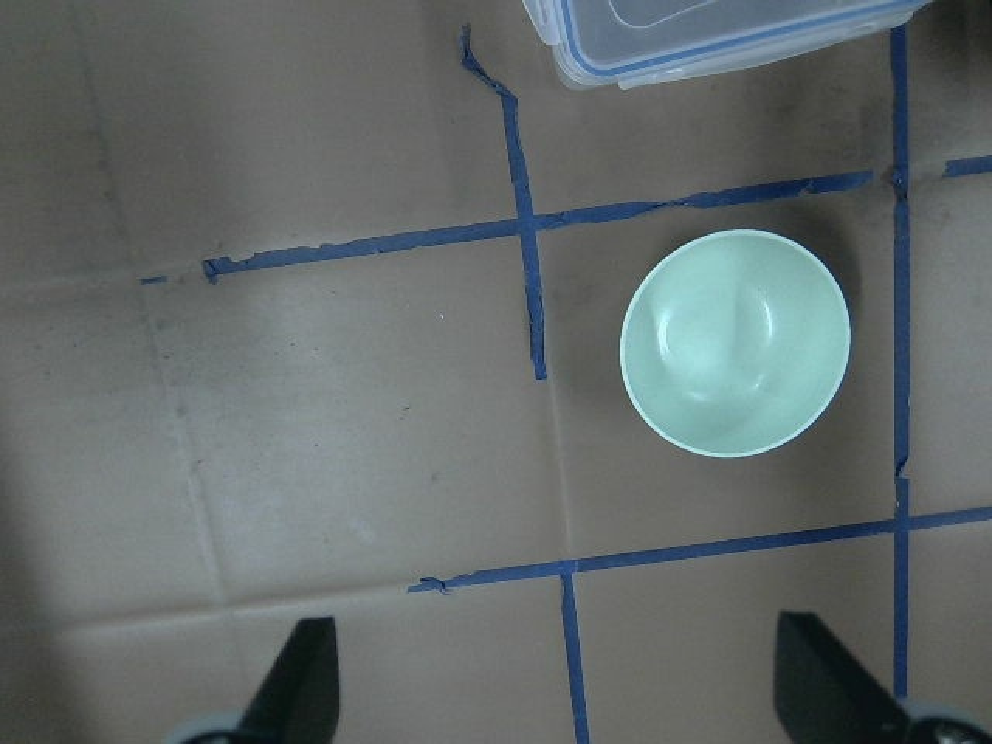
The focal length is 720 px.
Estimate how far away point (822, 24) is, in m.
0.36
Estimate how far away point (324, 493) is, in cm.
49.3
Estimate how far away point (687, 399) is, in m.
0.47
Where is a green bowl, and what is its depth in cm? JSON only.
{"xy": [735, 337], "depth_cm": 47.0}
